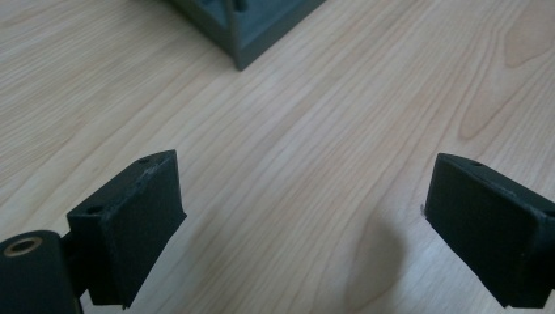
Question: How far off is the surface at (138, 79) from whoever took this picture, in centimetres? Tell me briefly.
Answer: Roughly 14.5 cm.

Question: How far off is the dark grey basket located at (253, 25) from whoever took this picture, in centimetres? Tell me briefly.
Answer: Roughly 14.5 cm.

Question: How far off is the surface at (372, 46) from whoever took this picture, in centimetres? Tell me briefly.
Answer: Roughly 15.5 cm.

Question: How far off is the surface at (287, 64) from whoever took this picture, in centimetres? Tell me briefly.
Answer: Roughly 14.9 cm.

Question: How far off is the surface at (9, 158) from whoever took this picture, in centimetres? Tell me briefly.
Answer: Roughly 12.4 cm.

